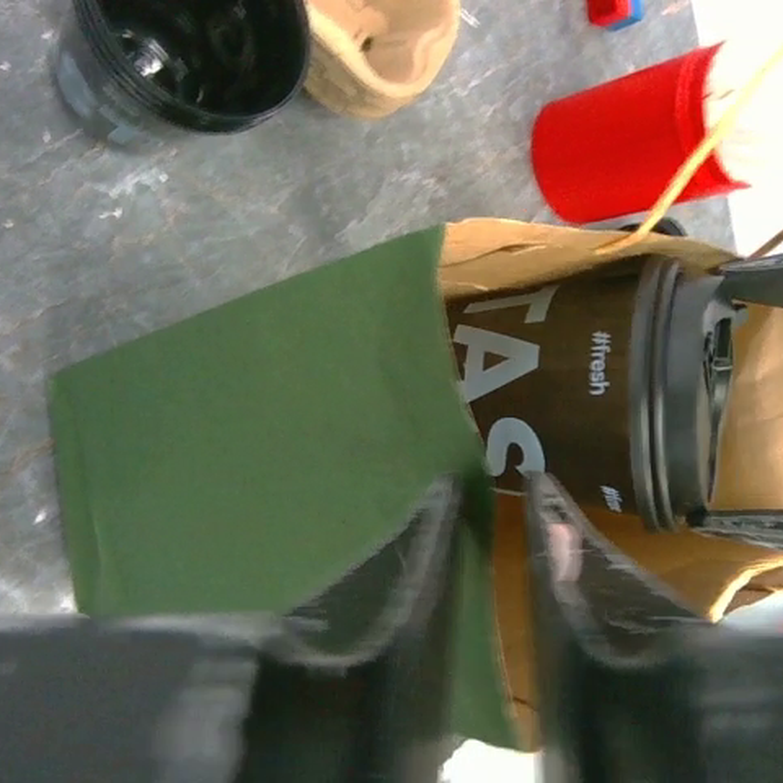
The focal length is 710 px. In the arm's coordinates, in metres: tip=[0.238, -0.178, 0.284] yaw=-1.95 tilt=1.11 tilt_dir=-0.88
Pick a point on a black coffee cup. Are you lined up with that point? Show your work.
Black coffee cup: pixel (173, 69)
Going straight down, the gripper lands at: (104, 442)
Error right in the image ≈ 0.021 m
Error up in the image ≈ 0.183 m
Image right, in the arm's axes = (cos(yaw), sin(yaw)) = (cos(-1.95), sin(-1.95)) = (-0.370, -0.929)
Image up, in the arm's axes = (-sin(yaw), cos(yaw)) = (0.929, -0.370)
Move = error right × image right + error up × image up = 0.021 × (-0.370, -0.929) + 0.183 × (0.929, -0.370) = (0.162, -0.087) m
Goal = tip + move = (0.238, -0.178) + (0.162, -0.087) = (0.400, -0.265) m
Length of the move = √(0.162² + (-0.087)²) = 0.184 m
Lined up (within 0.02 m)? 0.184 ≥ 0.02, so no
